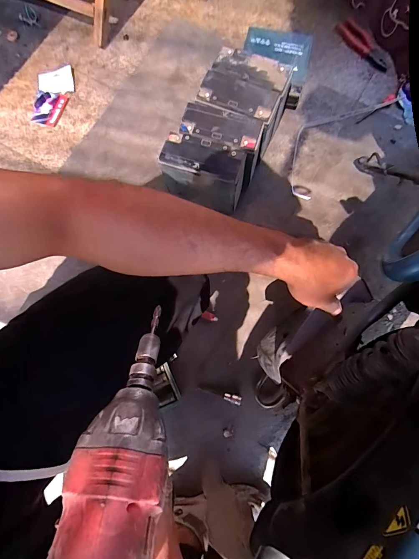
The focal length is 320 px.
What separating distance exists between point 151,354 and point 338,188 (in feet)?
2.43

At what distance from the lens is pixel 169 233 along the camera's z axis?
32.5 cm

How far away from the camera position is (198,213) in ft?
1.12

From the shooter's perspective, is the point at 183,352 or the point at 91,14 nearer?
the point at 183,352

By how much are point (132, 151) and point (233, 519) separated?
85.5cm

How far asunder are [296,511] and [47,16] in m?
1.34

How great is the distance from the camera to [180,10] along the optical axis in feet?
3.24

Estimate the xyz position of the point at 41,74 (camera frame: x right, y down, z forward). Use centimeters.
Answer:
(-48.0, -58.6, 91.3)

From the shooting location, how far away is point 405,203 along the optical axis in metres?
0.82

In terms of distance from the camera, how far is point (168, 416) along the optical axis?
707 mm

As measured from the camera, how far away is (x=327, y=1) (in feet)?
3.28

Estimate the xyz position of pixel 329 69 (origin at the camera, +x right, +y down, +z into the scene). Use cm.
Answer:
(34.3, -60.3, 91.3)

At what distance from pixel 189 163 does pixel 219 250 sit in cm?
39.7

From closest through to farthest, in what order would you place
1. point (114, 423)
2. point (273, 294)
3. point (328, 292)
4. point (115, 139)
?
1. point (114, 423)
2. point (328, 292)
3. point (273, 294)
4. point (115, 139)

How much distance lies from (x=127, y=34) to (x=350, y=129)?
0.71 meters

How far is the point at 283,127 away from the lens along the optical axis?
2.847 feet

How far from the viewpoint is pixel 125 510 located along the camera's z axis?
176 mm

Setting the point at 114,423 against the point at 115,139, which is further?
the point at 115,139

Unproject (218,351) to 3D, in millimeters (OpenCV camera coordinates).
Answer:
(20, 169, 748)

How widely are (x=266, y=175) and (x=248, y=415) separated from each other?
602 mm

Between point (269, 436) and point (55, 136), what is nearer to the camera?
point (269, 436)

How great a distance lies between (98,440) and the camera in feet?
0.65

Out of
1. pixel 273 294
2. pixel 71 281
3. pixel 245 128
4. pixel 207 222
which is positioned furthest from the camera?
pixel 273 294
